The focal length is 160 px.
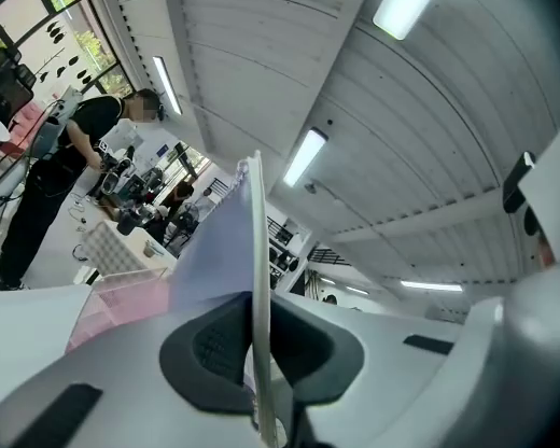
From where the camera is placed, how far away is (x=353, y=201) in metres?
2.515

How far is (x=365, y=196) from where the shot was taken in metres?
2.261

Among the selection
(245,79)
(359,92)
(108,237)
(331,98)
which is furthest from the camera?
(245,79)

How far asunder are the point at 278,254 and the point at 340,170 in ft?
6.487

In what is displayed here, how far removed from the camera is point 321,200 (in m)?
3.070

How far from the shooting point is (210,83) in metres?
1.795

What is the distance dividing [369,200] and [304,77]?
5.986 ft

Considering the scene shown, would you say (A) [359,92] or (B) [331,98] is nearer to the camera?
(A) [359,92]

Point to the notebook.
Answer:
(221, 248)

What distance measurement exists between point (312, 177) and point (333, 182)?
1.163ft

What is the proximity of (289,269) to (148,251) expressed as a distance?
8.393 ft

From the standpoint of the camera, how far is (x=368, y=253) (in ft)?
12.099

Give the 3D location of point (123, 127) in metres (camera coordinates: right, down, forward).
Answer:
(-3.275, -2.074, 2.178)

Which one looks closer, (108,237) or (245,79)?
(108,237)

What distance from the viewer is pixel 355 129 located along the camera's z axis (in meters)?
1.494

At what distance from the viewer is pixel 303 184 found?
9.627 feet

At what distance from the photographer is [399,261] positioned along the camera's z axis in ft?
10.124

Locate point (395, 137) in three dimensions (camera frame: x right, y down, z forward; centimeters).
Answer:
(113.3, -80.6, 130.6)
